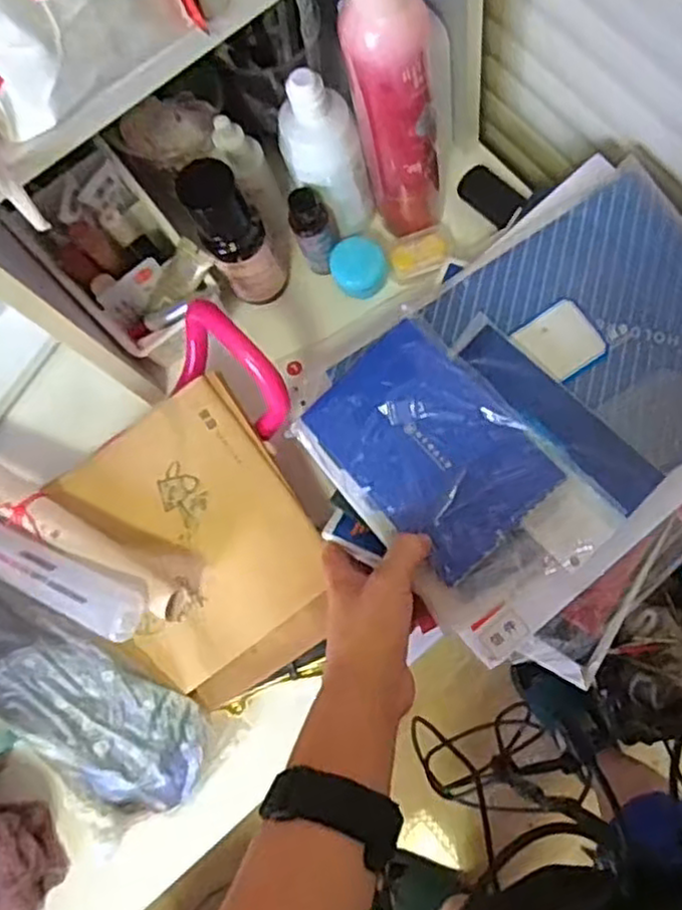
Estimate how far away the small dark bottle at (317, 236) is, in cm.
60.8
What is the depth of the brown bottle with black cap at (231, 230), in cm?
57.2
